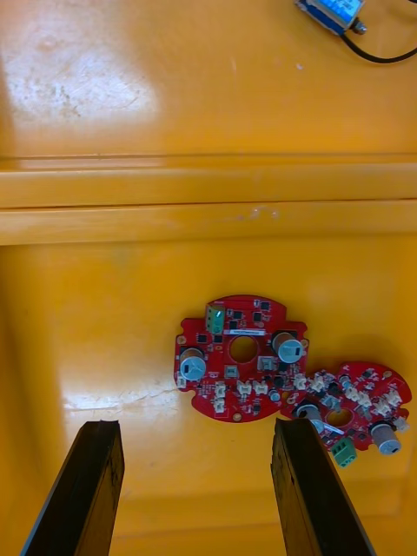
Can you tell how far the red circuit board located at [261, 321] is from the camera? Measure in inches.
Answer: Around 9.0 inches.
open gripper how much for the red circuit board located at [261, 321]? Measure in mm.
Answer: Around 90 millimeters.
